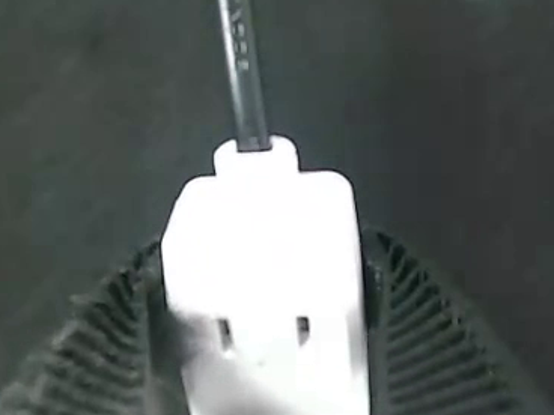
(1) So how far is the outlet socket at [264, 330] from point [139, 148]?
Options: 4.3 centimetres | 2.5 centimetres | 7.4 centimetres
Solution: 7.4 centimetres
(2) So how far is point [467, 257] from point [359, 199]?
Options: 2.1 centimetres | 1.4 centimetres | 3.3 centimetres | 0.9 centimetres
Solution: 3.3 centimetres
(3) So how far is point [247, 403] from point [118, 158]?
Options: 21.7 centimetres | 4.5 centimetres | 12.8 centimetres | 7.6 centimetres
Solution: 7.6 centimetres
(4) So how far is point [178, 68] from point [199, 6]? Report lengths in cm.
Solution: 1.6 centimetres.
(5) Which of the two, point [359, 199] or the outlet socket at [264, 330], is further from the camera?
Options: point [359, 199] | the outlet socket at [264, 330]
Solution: point [359, 199]
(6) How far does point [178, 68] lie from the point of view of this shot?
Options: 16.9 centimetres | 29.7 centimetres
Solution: 16.9 centimetres
